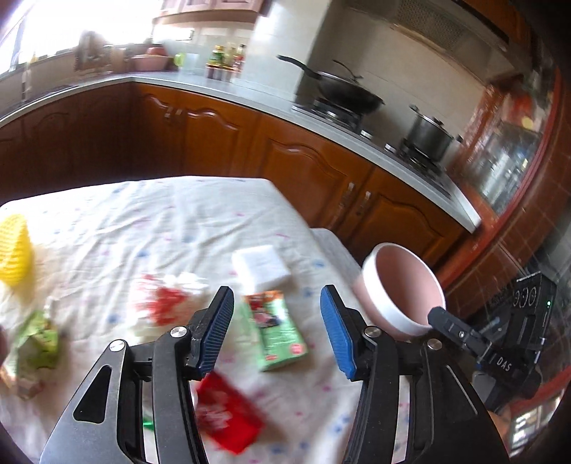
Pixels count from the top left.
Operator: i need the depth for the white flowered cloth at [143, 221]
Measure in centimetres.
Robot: roughly 29.7 cm
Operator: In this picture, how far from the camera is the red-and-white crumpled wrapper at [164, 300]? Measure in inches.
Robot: roughly 6.9 in
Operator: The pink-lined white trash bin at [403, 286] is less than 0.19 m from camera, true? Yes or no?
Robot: no
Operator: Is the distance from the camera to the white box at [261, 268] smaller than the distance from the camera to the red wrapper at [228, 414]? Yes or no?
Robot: no
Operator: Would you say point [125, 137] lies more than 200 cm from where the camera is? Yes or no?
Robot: no
